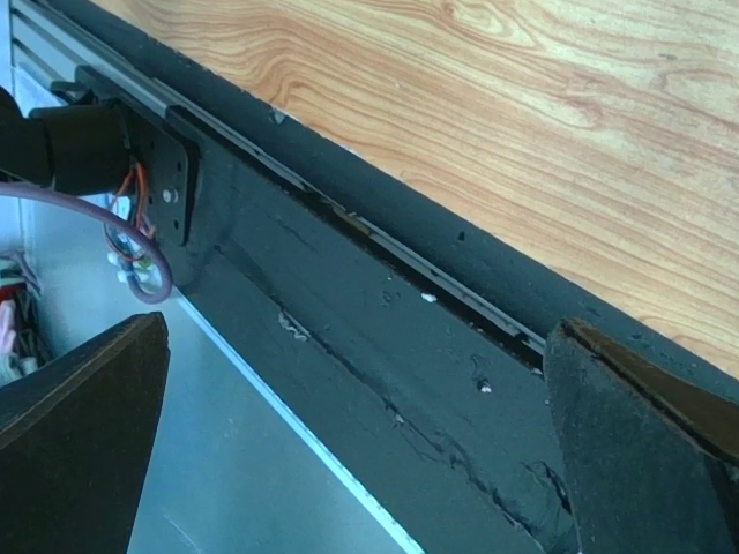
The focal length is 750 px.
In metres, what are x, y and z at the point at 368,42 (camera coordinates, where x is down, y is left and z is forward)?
(-0.101, 0.000, 0.316)

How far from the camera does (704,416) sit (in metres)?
0.093

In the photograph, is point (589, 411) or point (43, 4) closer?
point (589, 411)

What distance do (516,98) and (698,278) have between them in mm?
87

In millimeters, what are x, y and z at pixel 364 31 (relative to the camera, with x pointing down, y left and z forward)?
(-106, 2, 317)

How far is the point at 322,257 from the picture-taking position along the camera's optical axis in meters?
0.373

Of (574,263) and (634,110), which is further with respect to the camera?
(574,263)

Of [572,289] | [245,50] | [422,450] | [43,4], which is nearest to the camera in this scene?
[572,289]

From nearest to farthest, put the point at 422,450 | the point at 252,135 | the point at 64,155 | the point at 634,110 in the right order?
the point at 634,110
the point at 422,450
the point at 252,135
the point at 64,155

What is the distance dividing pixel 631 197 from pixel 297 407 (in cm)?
23.8

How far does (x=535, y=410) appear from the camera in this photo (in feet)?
0.929

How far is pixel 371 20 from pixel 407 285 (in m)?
0.115

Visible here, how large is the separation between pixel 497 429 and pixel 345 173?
149mm

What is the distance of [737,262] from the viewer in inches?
8.40

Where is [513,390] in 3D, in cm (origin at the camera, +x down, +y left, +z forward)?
(4.3, -5.5, 29.0)

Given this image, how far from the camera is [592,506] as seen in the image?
12.0 centimetres

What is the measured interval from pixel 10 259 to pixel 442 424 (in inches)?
26.62

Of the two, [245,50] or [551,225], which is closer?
[551,225]

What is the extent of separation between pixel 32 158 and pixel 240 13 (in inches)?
6.59

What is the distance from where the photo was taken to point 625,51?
226mm

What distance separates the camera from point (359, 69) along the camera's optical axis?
0.324m

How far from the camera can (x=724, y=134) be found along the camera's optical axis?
0.208m

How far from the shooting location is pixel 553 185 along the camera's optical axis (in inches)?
10.09
